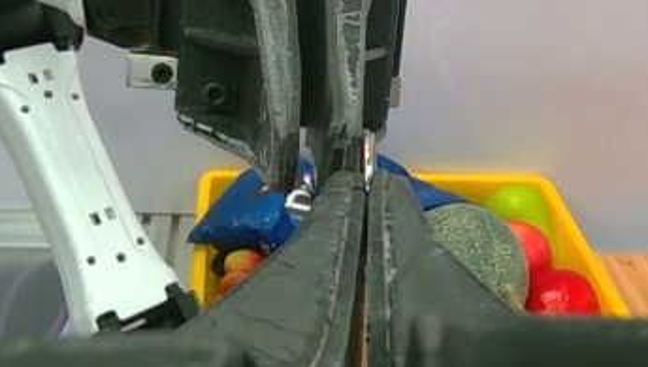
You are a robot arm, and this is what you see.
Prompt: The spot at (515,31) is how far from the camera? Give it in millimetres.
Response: 786 mm

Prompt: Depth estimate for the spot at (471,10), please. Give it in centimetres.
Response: 77.0 cm

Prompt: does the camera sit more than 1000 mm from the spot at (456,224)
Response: no

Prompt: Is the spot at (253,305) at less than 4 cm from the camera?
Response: no

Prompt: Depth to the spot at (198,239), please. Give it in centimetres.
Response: 73.5 cm

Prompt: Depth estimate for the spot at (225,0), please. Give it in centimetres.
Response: 21.1 cm

